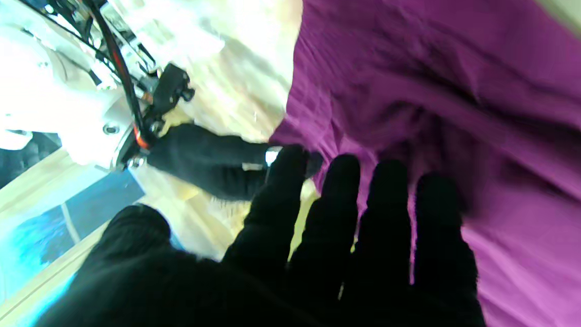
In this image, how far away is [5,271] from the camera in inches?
34.71

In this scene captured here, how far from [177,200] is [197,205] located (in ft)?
0.248

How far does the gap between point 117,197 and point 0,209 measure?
46.9cm

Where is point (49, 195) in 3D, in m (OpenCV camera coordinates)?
(-0.896, 0.118, 1.049)

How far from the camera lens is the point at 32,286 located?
84.1 centimetres

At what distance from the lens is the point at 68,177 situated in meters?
1.089

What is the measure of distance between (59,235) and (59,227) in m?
0.031

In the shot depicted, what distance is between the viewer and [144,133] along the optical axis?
264mm

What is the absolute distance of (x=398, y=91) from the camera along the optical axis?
0.126 m

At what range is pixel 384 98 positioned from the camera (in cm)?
13.3

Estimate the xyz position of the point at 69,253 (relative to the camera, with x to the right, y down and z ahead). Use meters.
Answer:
(-0.694, 0.282, 0.888)

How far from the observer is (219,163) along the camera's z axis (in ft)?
0.862

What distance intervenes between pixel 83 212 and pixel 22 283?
0.248 meters

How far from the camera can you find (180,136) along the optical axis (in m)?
0.267

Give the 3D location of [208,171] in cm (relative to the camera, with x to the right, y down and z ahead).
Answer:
(-7.7, 0.7, 26.8)

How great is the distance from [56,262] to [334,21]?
1119mm

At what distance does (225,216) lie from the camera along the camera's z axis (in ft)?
2.996
